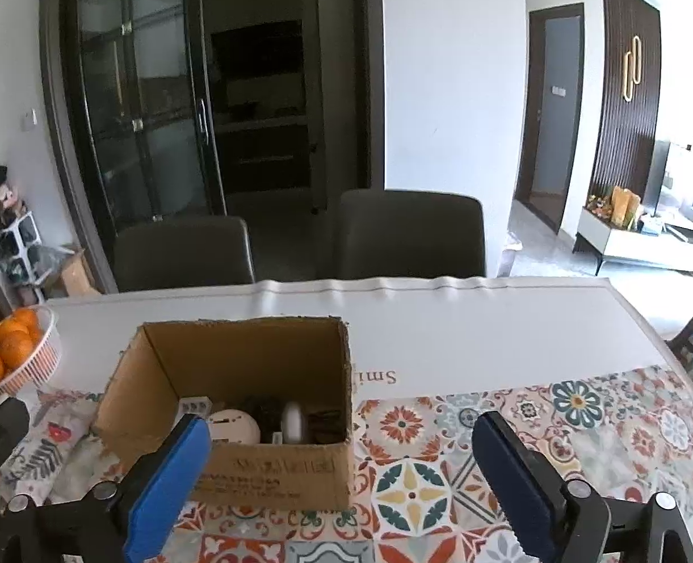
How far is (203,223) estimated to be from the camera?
715mm

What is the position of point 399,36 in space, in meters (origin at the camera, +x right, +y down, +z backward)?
(0.203, -0.951, -1.094)

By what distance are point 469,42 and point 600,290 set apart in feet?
3.519

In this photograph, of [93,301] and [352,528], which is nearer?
[352,528]

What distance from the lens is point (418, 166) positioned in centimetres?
139.1

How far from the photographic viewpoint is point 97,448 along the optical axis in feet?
1.173

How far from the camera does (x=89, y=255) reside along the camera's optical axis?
152.3 centimetres

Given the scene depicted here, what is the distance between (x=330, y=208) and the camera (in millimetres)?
1728

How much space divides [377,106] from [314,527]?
4.434ft

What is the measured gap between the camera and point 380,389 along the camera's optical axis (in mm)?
462

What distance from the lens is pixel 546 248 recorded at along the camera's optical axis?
2477 millimetres

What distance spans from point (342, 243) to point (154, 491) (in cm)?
80.2

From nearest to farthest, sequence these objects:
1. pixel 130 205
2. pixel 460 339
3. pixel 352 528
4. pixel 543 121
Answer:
pixel 352 528
pixel 460 339
pixel 130 205
pixel 543 121

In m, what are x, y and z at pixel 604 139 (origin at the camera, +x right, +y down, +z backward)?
(1.912, -1.122, -1.938)

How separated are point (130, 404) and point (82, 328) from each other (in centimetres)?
44.3

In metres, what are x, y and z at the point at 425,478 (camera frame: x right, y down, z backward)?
(0.092, 0.220, -0.343)

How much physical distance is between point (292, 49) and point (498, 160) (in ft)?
8.111

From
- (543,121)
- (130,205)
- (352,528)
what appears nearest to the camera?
(352,528)

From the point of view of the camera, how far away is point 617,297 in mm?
631

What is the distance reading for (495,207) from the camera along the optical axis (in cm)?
149.8

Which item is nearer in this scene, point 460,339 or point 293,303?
point 460,339

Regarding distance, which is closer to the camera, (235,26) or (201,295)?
(201,295)

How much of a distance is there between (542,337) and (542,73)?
3.589 m
